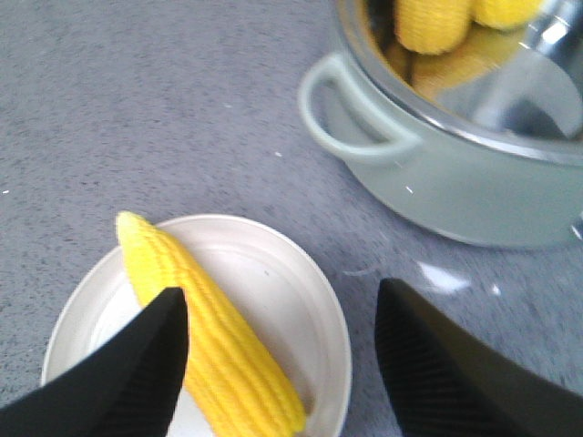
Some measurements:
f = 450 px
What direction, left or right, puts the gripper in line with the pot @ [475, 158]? right
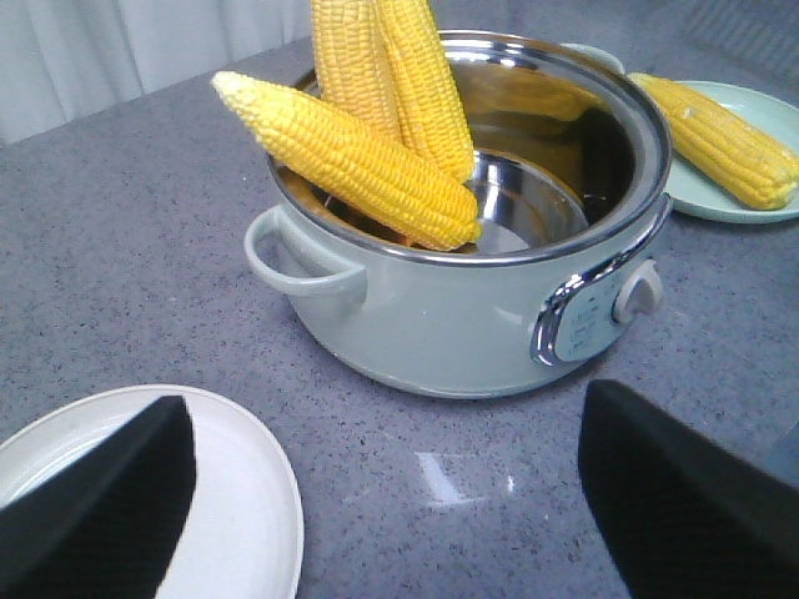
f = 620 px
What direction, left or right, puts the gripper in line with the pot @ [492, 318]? right
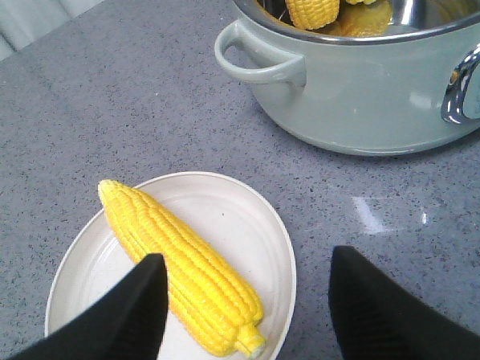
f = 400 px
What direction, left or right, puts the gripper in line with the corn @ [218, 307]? left
